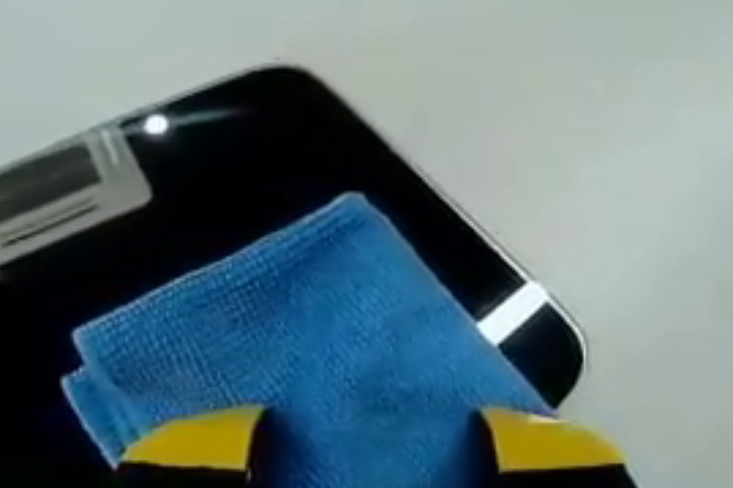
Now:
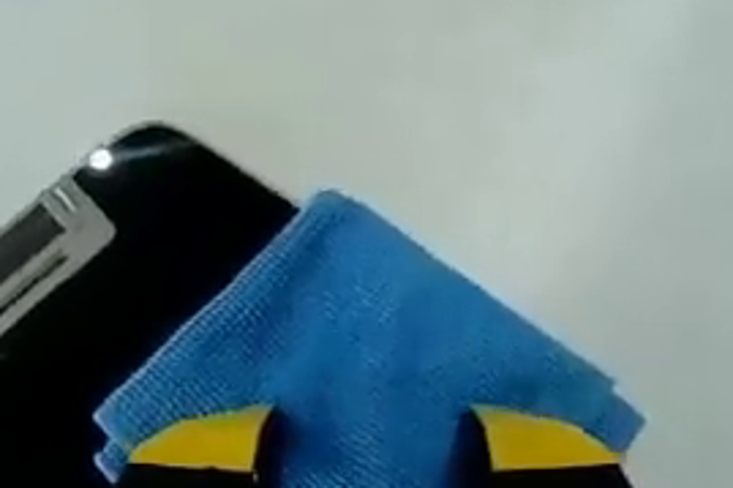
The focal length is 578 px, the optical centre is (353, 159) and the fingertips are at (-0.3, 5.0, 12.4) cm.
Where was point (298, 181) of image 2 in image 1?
[409, 155]
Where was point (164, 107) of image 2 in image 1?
[294, 57]
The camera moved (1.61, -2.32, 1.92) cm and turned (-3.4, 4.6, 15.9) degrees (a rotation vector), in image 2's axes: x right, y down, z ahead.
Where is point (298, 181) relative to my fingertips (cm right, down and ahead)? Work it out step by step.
In image 1: (409, 155)
Lens distortion: small
Corrected for the turn = (409, 155) rotated by (3.4, -4.6, -15.9) degrees = (355, 112)
Disparity in y = 112 - 181 = -69 px
Pixels from centre = 112 - 159 = -47 px
Depth = (focal length * move down - pixels from centre * move ahead) / disparity = (578 * (-2.32) - (-47) * 1.92) / (-69) = (-1340.96 - (-90.24)) / (-69) = -1250.72 / (-69) = 18.1 cm
Right of the camera = (x - centre x) * depth / focal length = (298 - 353) * 18.1 / 578 = -1.7 cm
Down from the camera = (y - centre y) * depth / focal length = (181 - 159) * 18.1 / 578 = 0.7 cm
Offset = (right, down, depth) - fingertips = (-1.7, 0.7, 18.1) - (-0.3, 5.0, 12.4) = (-1.4, -4.3, 5.7) cm
If I closed now, would that point be between the fingertips? no
